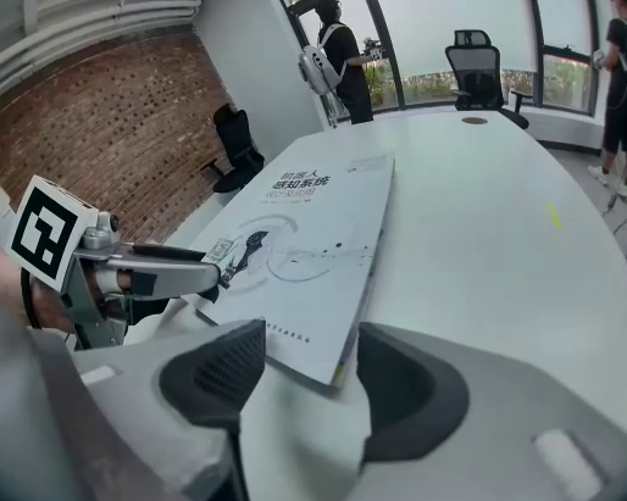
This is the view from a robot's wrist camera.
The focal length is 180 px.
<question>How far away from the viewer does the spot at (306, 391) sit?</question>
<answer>0.098 m.</answer>
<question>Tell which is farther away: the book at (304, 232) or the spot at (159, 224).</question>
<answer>The spot at (159, 224).</answer>
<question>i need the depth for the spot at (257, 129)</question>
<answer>2.181 m.</answer>
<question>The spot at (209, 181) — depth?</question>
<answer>1.874 m.</answer>
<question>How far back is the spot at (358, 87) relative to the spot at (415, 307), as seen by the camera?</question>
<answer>1.027 m.</answer>
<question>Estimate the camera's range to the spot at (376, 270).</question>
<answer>0.137 m.</answer>
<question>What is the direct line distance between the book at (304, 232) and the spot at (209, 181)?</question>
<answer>2.221 m.</answer>
